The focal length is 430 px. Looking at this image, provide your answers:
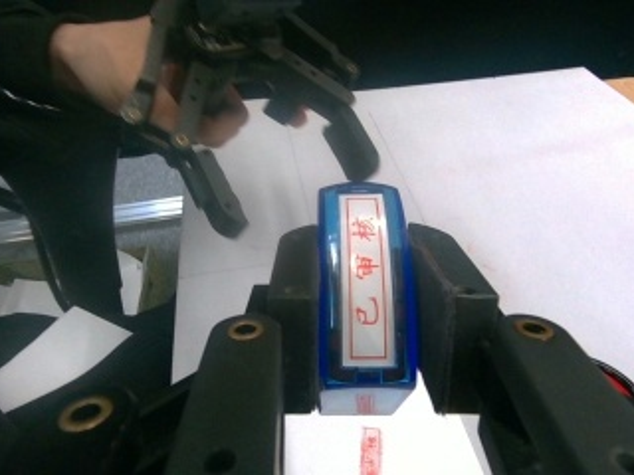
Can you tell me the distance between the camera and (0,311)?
3.386ft

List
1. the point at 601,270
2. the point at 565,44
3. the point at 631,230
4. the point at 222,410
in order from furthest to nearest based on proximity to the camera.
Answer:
the point at 565,44, the point at 631,230, the point at 601,270, the point at 222,410

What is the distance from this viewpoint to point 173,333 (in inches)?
12.40

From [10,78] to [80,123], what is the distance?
47 millimetres

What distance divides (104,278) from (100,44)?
320 mm

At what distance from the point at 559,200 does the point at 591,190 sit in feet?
0.12

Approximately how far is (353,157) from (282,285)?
180mm

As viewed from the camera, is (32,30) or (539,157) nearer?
(32,30)

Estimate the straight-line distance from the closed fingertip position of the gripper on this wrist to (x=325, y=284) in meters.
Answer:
0.03

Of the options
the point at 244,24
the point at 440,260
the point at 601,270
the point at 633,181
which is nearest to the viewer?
the point at 440,260

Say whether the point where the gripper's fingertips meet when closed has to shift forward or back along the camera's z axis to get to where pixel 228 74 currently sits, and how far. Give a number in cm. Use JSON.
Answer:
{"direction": "forward", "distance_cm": 10.9}

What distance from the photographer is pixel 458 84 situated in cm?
51.0

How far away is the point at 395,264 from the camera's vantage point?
0.09 m

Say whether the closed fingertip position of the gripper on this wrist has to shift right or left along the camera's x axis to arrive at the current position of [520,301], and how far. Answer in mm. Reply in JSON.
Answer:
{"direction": "right", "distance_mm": 131}

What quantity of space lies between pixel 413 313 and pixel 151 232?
131.5cm

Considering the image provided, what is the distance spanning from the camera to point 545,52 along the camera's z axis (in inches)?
29.43

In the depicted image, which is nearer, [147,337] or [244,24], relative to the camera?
[244,24]

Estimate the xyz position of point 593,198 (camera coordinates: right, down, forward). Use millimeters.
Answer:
(241, -34, 368)

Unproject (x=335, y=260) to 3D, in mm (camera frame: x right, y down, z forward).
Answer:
(4, 5, 89)

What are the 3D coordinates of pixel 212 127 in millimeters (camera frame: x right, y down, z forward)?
(-59, -63, 247)

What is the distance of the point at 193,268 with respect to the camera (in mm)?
328

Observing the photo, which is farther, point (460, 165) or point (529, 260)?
point (460, 165)

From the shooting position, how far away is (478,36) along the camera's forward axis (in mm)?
688

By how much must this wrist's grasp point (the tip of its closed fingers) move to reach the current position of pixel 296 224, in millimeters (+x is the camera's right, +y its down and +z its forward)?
(-28, -19, 245)

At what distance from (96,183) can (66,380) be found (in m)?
0.20

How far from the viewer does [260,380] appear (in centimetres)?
6.0

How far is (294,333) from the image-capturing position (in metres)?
0.08
